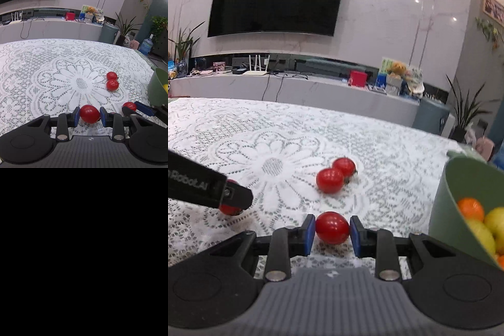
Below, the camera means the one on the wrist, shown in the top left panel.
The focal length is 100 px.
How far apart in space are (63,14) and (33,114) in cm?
172.1

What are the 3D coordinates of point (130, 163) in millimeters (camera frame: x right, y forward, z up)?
(23, 32, -40)

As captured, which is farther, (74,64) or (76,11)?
(76,11)

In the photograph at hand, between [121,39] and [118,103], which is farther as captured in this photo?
[121,39]

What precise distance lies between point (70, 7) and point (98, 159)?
178.4 cm

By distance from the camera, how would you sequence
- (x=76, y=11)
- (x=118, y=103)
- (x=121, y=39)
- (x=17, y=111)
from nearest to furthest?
(x=17, y=111), (x=118, y=103), (x=76, y=11), (x=121, y=39)

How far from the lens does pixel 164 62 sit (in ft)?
7.830

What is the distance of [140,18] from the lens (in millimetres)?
1575

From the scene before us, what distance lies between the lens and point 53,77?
0.236 metres

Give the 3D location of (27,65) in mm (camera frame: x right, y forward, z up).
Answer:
(-170, 247, 57)

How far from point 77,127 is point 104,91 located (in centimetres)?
11.8

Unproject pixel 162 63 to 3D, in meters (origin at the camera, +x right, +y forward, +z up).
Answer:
(2.388, 2.165, 0.655)

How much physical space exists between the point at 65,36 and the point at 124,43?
1.249m

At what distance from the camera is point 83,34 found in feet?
4.650

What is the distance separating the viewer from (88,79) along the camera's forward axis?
259 mm

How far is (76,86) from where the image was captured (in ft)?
0.760

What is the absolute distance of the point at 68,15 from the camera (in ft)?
3.957

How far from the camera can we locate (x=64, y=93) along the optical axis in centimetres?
21.0

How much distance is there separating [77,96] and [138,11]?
93.43 inches

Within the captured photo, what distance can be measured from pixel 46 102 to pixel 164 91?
27.1 cm

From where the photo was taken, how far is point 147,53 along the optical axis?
1.974 metres

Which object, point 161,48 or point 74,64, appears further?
point 161,48

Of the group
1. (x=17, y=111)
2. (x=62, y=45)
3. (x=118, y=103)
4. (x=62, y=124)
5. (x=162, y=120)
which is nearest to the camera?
(x=62, y=124)
